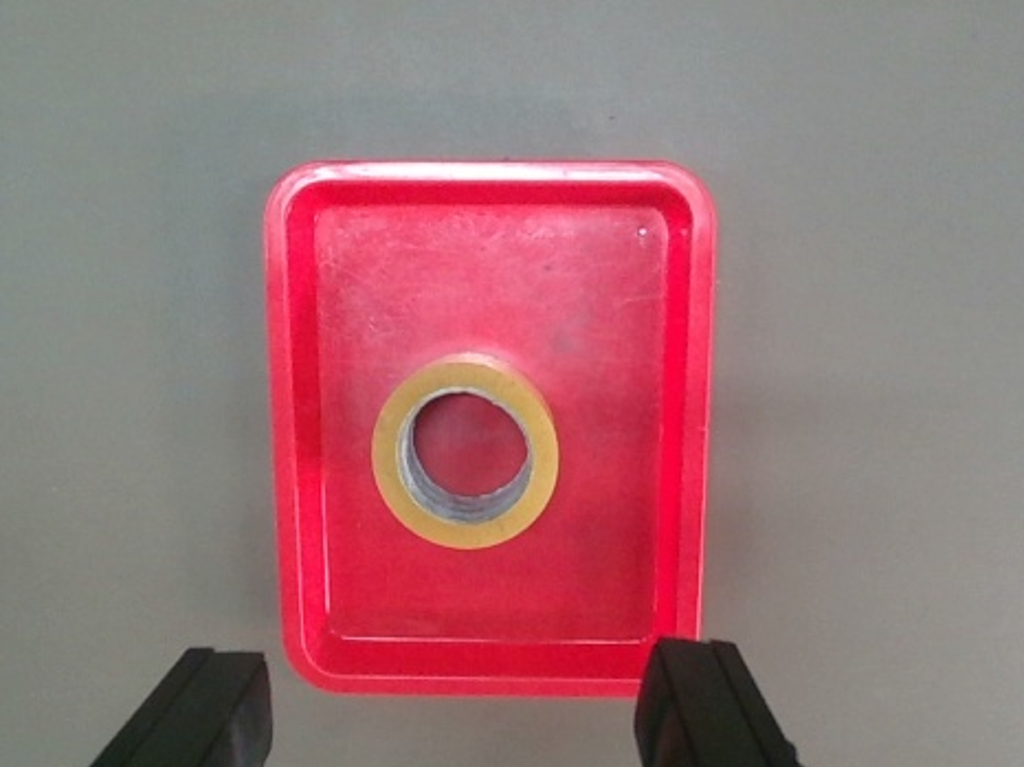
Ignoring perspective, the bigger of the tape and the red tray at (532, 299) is the red tray.
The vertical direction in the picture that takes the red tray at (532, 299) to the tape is down.
